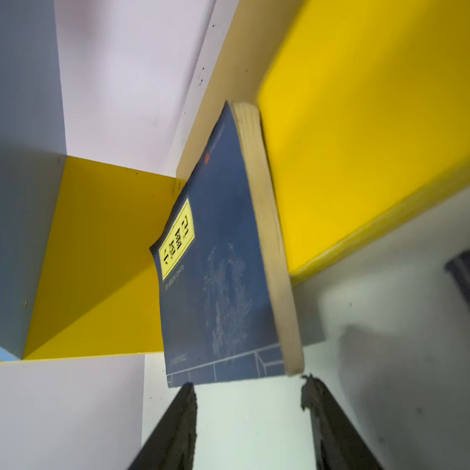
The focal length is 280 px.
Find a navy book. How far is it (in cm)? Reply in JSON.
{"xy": [231, 336], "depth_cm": 14.2}
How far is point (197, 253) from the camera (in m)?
0.187
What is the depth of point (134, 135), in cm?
49.2
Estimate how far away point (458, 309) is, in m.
0.069
